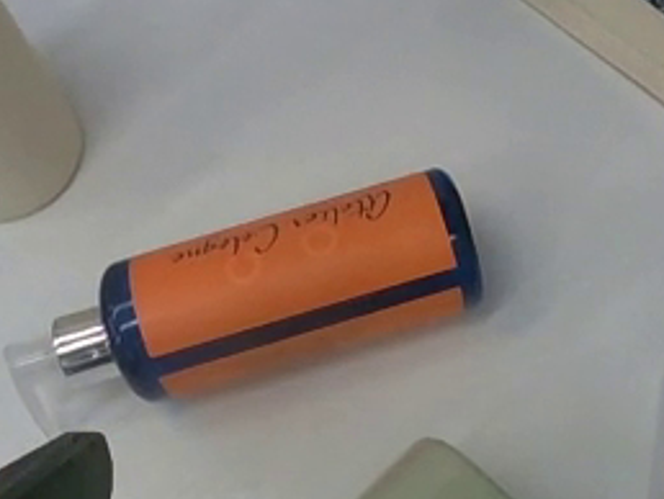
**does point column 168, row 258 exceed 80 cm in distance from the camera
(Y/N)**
N

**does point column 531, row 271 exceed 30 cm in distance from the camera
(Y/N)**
Y

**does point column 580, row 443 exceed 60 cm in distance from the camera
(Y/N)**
N

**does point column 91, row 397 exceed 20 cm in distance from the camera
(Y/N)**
Y

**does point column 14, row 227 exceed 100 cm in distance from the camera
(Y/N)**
N

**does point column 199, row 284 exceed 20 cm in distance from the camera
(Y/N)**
Y

